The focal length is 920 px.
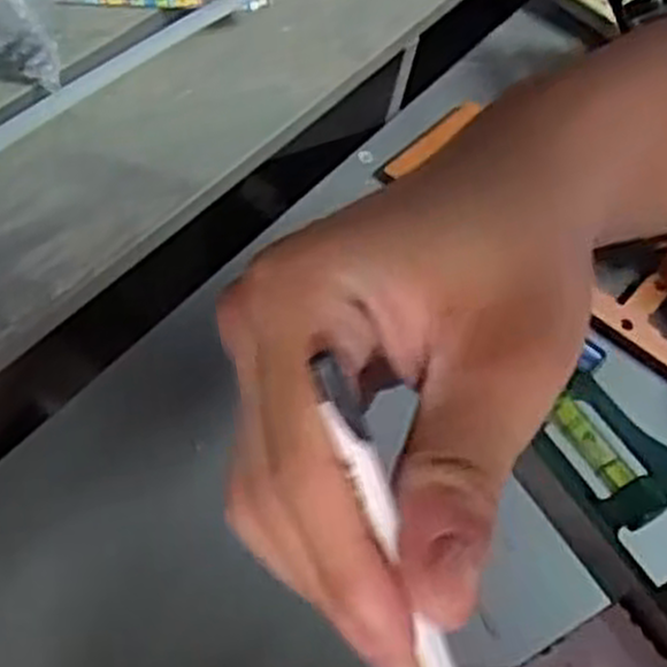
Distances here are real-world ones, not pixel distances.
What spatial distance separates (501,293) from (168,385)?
35.1cm

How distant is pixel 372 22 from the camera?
2.067 feet

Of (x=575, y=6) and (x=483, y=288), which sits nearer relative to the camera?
(x=483, y=288)

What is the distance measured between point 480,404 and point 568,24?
685 mm

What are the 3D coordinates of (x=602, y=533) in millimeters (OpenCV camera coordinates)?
(72, 54, 263)

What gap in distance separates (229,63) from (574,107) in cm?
36.9

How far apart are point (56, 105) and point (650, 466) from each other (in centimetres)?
37.7

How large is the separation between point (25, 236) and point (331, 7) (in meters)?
0.280

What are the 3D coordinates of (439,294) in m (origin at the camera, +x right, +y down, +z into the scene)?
(0.023, -0.009, 0.207)

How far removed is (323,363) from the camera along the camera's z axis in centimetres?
18.5

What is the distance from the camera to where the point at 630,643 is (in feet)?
0.815

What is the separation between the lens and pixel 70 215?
18.91 inches

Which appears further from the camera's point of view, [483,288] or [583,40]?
[583,40]

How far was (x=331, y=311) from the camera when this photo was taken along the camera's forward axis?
198 millimetres

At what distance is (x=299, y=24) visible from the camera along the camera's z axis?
601 millimetres

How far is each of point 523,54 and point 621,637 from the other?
61.4cm

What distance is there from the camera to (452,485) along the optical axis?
0.194 metres

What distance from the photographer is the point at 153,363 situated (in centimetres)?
54.1

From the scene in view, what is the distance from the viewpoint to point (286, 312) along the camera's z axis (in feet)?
0.652

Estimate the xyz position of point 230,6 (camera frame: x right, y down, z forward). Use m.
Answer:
(-0.065, -0.206, 0.560)
